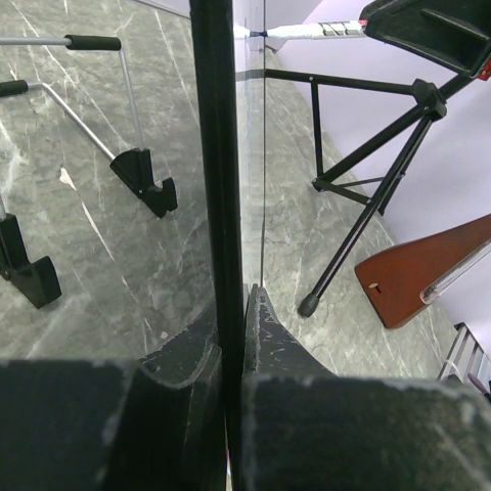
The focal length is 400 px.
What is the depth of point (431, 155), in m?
0.770
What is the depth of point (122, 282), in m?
0.336
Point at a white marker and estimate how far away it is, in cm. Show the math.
Position in the image: (355, 28)
Endpoints: (265, 34), (364, 28)
Size in the image = √((364 - 265)² + (34 - 28)²) = 99 px
Physical size ≈ 6.6 cm
Distance = focal length · physical size / size in the image = 400 · 6.6 / 99 = 26.7 cm
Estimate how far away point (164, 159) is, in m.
0.450
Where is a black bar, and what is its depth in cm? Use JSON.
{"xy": [314, 77], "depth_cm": 58.1}
